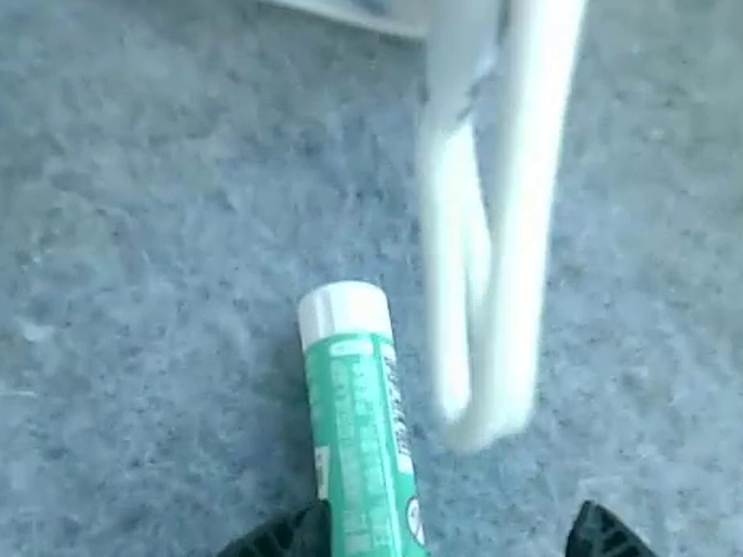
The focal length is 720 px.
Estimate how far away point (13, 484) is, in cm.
14.4
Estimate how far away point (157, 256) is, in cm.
17.1
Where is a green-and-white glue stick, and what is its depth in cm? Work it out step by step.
Position in the image: (367, 480)
Edges: (318, 494), (415, 483)
Size in the image = √((415 - 318)² + (494 - 483)²) = 98 px
Actual size ≈ 1.9 cm
Depth = focal length × actual size / size in the image = 720 × 1.9 / 98 = 14.0 cm
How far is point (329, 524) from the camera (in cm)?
13.5
